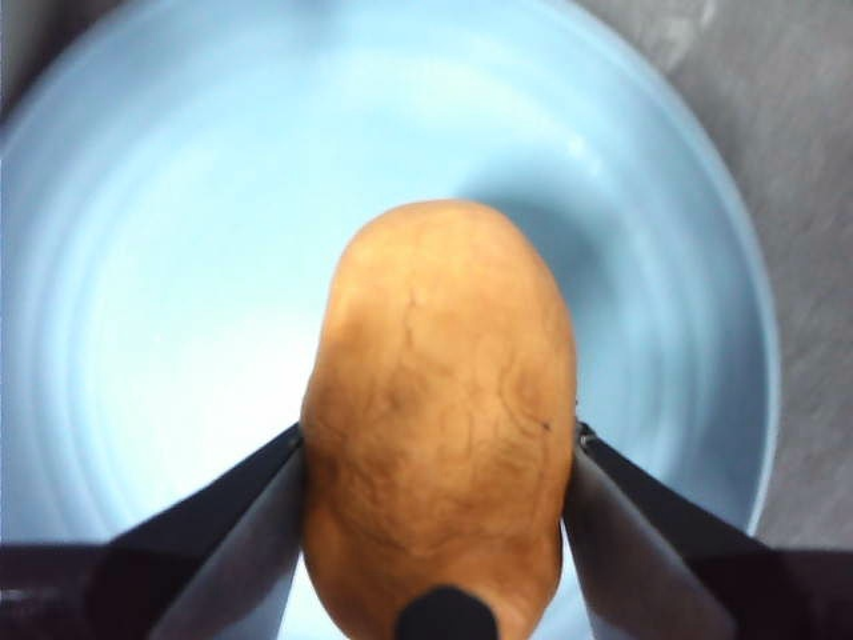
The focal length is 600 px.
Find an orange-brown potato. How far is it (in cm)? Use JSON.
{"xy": [440, 403], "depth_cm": 9.3}
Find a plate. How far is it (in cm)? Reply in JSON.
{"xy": [196, 160], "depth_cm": 16.2}
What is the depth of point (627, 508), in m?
0.094
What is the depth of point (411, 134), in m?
0.159
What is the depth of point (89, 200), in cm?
16.0
